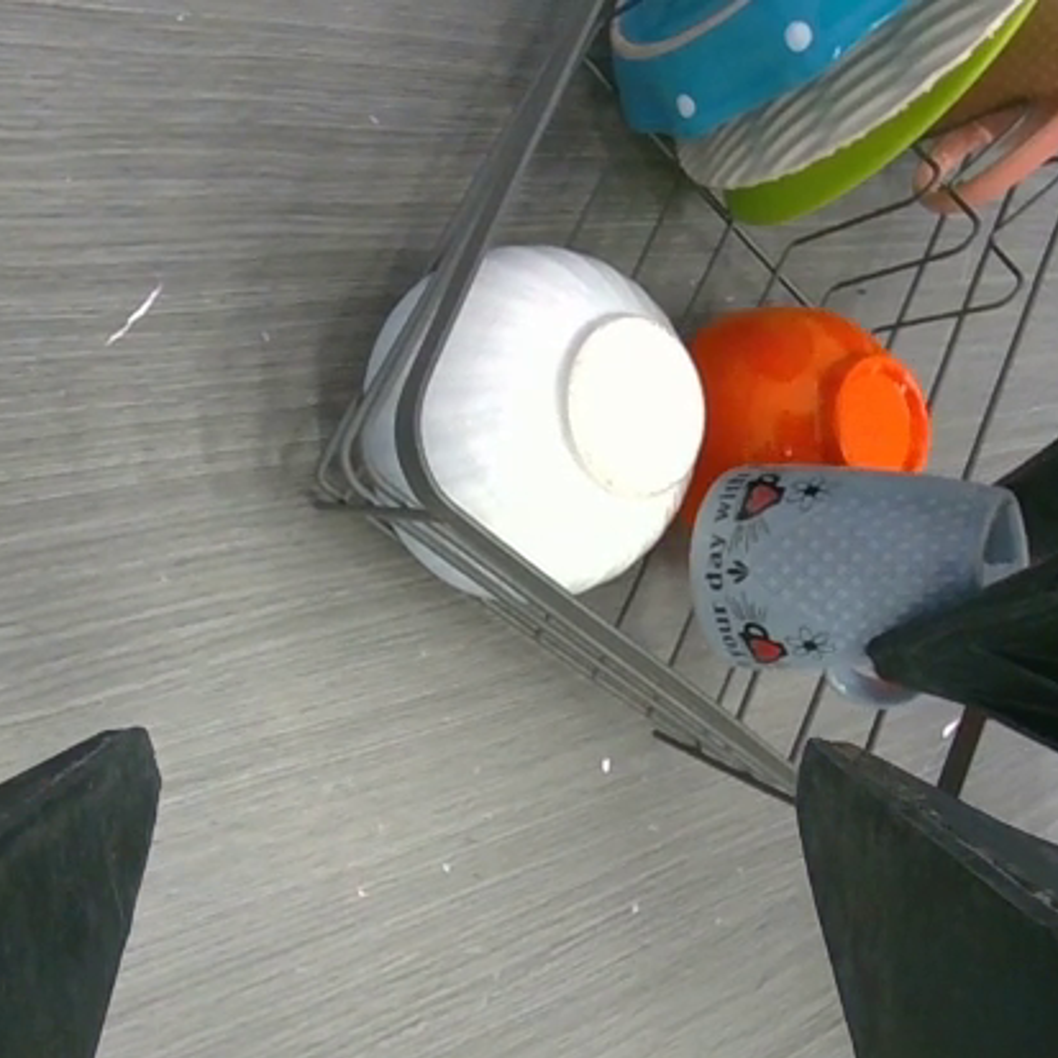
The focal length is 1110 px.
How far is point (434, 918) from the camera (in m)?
0.401
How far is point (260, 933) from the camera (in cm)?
36.4
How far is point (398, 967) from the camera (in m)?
0.393
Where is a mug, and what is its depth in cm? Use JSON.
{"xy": [833, 552], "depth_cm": 33.1}
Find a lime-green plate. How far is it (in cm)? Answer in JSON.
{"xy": [797, 193], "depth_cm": 39.0}
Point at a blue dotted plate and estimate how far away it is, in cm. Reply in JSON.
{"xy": [705, 52], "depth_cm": 33.4}
